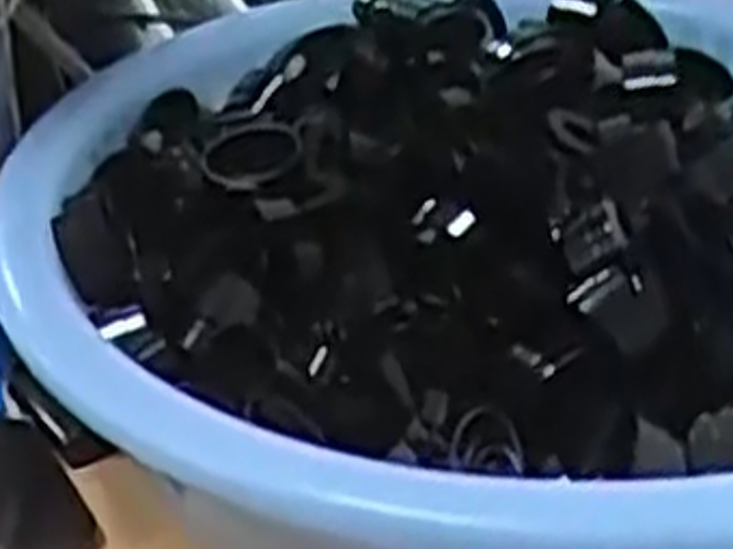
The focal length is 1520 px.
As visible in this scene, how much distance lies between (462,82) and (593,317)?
0.460 ft

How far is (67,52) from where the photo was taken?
61.8cm

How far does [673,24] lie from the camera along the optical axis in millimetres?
664

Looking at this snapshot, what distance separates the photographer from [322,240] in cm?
55.4

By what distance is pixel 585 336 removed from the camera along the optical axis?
0.51 metres

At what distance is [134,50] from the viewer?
2.048ft

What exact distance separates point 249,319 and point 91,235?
0.189 ft

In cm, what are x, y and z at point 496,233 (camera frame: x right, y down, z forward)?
(4.8, -1.5, 58.5)

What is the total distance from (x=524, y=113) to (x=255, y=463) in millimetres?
249

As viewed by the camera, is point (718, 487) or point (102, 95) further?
point (102, 95)

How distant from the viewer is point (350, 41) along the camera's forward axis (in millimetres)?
659

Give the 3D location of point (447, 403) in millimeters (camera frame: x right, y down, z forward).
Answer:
(25, 40, 480)

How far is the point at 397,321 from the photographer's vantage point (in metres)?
0.53

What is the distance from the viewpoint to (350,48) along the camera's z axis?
25.78 inches

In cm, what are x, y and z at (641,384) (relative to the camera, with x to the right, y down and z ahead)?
(8.4, 3.4, 48.7)

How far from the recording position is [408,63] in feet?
2.12

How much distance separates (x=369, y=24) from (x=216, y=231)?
177 mm

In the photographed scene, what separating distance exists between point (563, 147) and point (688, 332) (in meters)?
0.12
